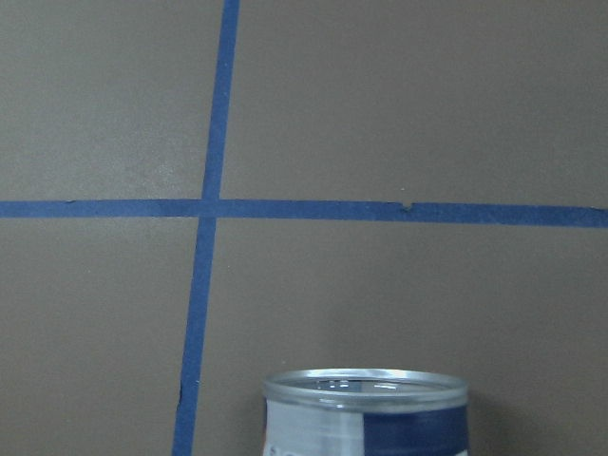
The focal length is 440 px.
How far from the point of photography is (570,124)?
8.31 inches

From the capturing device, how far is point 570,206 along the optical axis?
0.203m

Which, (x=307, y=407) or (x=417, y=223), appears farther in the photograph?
(x=417, y=223)

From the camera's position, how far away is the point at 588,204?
0.663 feet

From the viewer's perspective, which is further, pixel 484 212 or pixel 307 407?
pixel 484 212

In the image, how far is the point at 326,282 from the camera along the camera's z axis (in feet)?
0.704

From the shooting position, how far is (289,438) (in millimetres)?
145

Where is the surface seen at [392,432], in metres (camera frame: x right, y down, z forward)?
(0.027, 0.062, 0.136)

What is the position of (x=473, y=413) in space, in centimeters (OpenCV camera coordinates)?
(7.4, 8.0, 19.2)

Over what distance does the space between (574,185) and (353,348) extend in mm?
128

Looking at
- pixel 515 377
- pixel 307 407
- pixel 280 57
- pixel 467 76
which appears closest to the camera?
pixel 307 407

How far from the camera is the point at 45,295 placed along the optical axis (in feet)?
0.779

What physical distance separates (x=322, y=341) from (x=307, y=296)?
0.073 ft

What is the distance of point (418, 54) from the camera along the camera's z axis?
23.2 cm

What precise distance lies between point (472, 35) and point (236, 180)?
145 mm

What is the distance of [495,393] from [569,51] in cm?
17.0

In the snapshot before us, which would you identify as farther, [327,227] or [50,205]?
[50,205]

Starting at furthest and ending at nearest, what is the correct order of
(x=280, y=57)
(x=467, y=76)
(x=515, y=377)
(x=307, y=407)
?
(x=280, y=57) > (x=467, y=76) > (x=515, y=377) > (x=307, y=407)

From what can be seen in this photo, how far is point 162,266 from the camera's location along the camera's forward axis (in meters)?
0.230

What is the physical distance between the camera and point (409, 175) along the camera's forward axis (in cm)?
21.9

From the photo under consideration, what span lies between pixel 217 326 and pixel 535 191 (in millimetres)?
166

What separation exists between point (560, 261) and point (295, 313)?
123 mm

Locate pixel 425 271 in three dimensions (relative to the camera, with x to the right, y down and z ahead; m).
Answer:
(0.057, 0.019, 0.208)
